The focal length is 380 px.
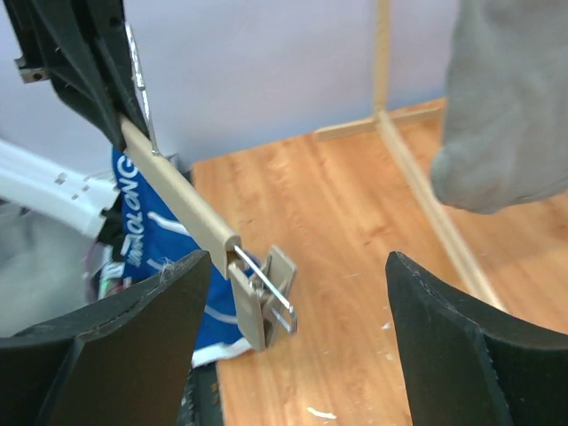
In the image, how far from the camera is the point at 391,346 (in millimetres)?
477

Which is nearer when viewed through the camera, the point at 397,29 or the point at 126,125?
the point at 126,125

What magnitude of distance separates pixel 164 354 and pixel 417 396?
7.1 cm

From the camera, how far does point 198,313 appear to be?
0.135 m

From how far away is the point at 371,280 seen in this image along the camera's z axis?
1.808ft

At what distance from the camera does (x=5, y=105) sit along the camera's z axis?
710mm

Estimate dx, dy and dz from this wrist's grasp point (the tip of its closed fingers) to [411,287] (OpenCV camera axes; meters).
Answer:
(0.032, 0.003, -0.040)

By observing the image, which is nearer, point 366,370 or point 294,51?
point 366,370

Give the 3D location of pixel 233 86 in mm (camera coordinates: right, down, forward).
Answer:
(-99, -255, 776)

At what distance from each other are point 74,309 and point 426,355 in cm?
62.6

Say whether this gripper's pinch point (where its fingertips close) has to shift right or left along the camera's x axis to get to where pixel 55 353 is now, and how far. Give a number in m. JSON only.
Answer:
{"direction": "left", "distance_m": 0.042}

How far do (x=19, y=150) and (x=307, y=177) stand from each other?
44.5cm

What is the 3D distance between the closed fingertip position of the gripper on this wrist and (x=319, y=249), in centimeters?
46.2

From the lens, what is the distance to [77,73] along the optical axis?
0.928 feet

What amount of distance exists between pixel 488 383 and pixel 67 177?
21.42 inches

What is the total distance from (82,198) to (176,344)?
0.447 meters

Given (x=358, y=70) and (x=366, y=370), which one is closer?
(x=366, y=370)

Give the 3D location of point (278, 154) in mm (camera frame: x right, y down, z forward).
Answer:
(-10, -121, 799)

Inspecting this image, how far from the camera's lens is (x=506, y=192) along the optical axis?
263 millimetres

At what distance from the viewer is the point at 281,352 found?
49.7 centimetres

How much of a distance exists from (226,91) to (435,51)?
46.3 centimetres

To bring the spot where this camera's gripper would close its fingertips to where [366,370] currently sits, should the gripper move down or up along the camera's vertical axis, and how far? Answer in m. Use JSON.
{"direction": "down", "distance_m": 0.175}

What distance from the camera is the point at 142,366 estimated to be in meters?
0.094

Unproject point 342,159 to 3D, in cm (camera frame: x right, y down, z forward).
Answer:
(11.8, -10.7, 75.7)

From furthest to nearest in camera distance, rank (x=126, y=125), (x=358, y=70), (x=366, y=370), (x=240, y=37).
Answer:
(x=358, y=70), (x=240, y=37), (x=366, y=370), (x=126, y=125)

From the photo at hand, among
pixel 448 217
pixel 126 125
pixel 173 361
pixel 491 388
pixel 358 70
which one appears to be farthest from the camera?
pixel 358 70

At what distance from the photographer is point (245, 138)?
0.860 meters
